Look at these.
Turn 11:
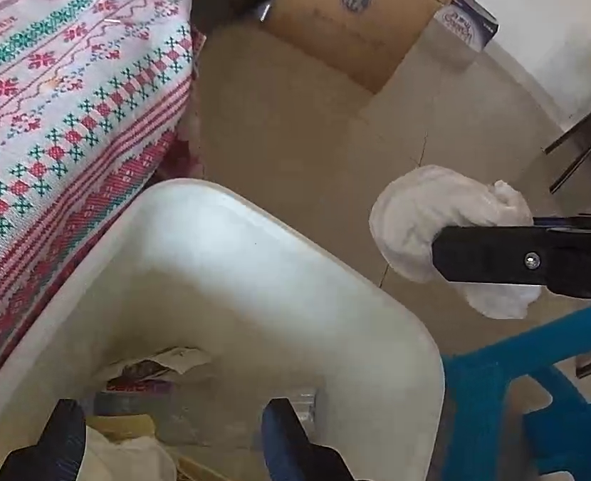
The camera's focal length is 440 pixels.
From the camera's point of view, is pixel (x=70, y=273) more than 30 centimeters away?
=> No
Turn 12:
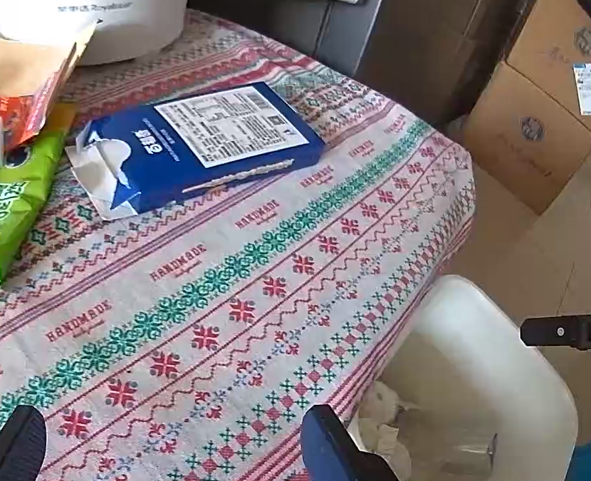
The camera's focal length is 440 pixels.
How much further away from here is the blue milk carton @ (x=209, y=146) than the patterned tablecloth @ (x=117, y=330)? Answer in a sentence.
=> From the camera, the blue milk carton @ (x=209, y=146) is more distant than the patterned tablecloth @ (x=117, y=330) by 8.0 centimeters.
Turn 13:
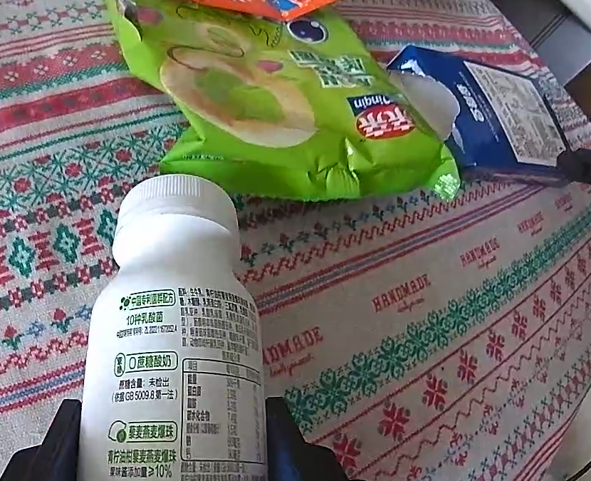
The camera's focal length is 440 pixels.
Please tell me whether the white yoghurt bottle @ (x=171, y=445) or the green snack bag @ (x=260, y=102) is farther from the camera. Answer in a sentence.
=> Between the white yoghurt bottle @ (x=171, y=445) and the green snack bag @ (x=260, y=102), the more distant from the lens is the green snack bag.
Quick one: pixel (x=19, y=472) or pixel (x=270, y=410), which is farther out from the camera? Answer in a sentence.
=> In terms of distance to the camera, between pixel (x=270, y=410) and pixel (x=19, y=472) the larger belongs to pixel (x=270, y=410).
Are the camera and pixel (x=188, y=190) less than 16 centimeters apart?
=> Yes
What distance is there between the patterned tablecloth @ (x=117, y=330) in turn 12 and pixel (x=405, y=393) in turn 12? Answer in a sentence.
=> The actual distance between the patterned tablecloth @ (x=117, y=330) in turn 12 and pixel (x=405, y=393) in turn 12 is close to 37.6 centimeters.
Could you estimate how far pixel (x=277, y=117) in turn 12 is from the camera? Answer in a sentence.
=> The depth at pixel (x=277, y=117) in turn 12 is 34.3 centimeters.
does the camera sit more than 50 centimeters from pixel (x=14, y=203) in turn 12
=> No
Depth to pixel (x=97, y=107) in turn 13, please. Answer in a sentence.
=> The depth at pixel (x=97, y=107) in turn 13 is 17.4 centimeters.
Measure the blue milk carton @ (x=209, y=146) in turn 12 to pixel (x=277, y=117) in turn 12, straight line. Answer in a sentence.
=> The blue milk carton @ (x=209, y=146) in turn 12 and pixel (x=277, y=117) in turn 12 are 7.3 centimeters apart.
